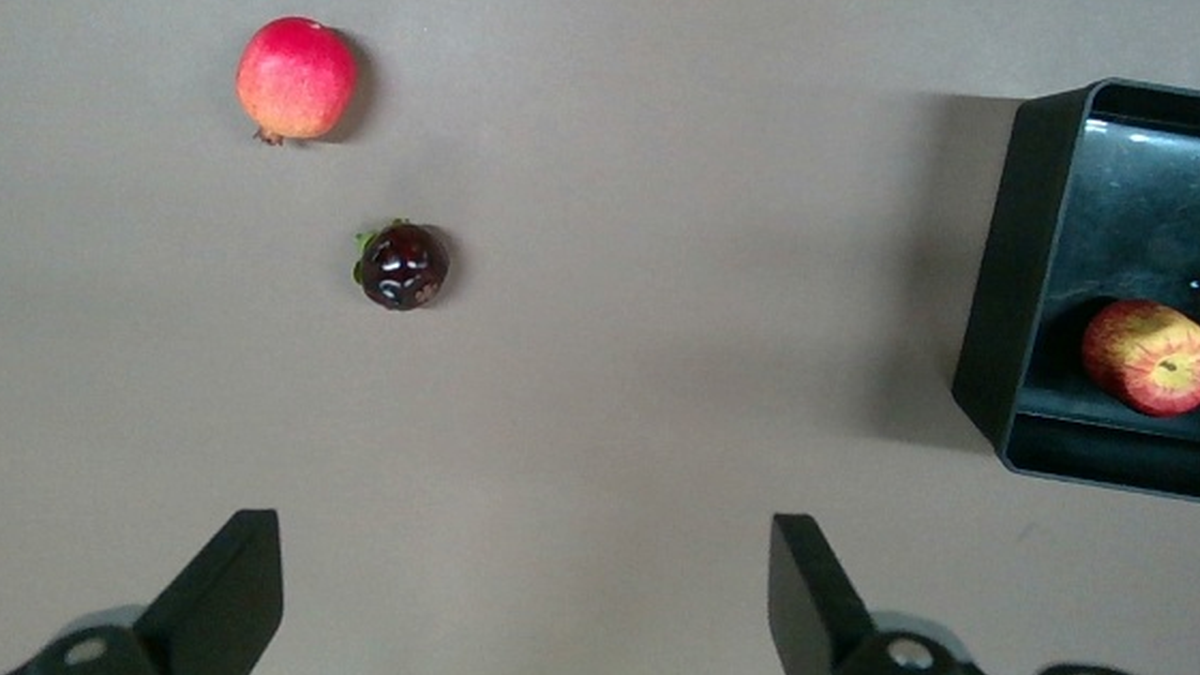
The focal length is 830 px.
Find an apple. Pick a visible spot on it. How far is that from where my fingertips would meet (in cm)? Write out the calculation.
Where the fingertips would meet: at (524, 556), depth ~ 16.4 cm
Apple: at (1149, 358), depth ~ 52.5 cm
Forward = object depth - fingertip depth = 52.5 - 16.4 = 36.1 cm
Right of the fingertips ~ 37.6 cm
Down from the fingertips ~ 1.2 cm
Total distance = sqrt(forward**2 + right**2 + down**2) = sqrt(36.1**2 + 37.6**2 + 1.2**2) = 52.1 cm
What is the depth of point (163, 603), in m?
0.117
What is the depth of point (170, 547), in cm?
65.3
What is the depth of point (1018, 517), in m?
0.619
